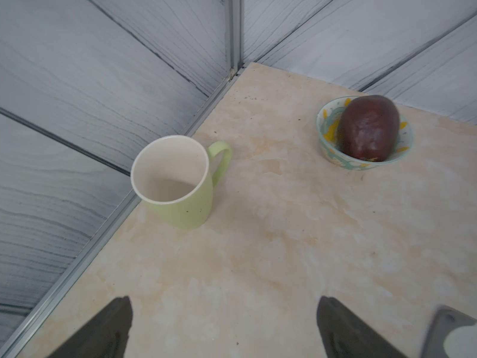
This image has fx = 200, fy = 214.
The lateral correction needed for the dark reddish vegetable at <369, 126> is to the right.
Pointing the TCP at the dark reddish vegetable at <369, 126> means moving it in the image up.
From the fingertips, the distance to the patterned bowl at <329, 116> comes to 30 centimeters.
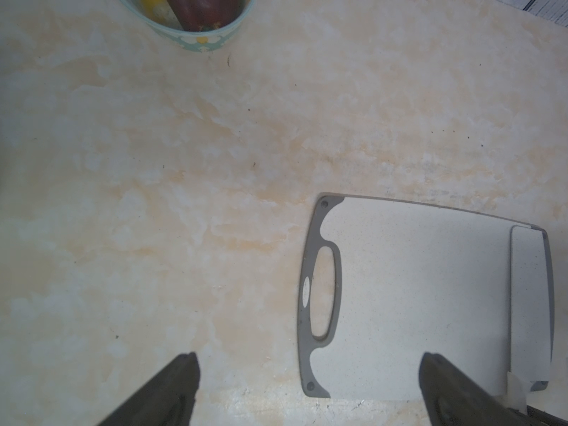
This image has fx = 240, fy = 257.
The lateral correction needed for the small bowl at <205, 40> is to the left.
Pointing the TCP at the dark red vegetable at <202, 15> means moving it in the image up.
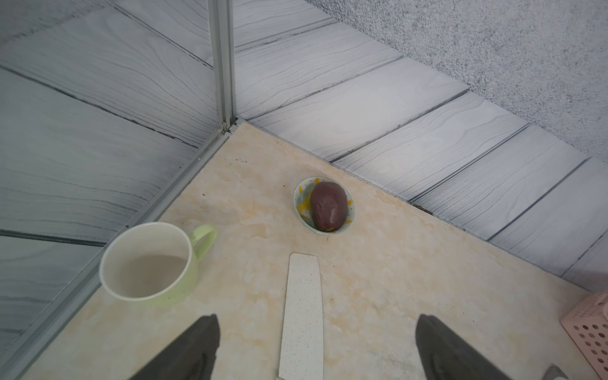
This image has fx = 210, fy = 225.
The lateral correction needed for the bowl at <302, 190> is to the left.
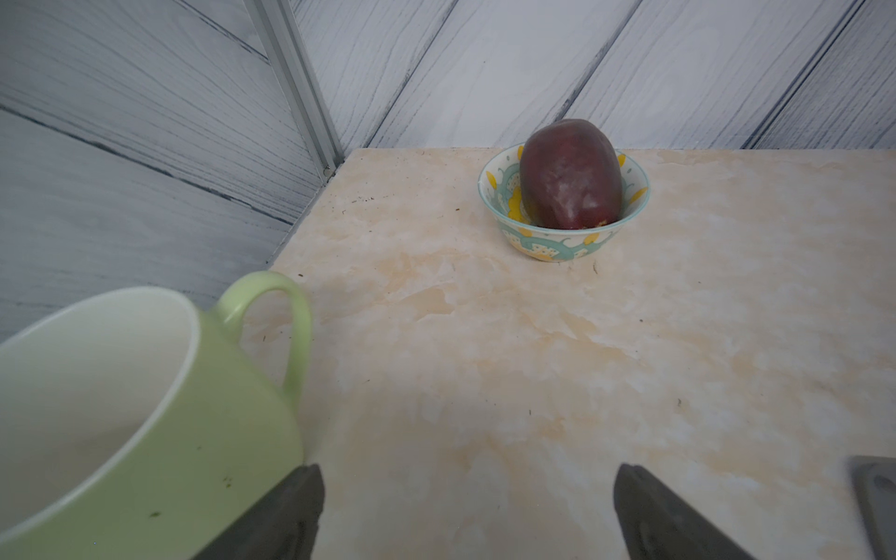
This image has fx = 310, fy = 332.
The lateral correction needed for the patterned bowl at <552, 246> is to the right.
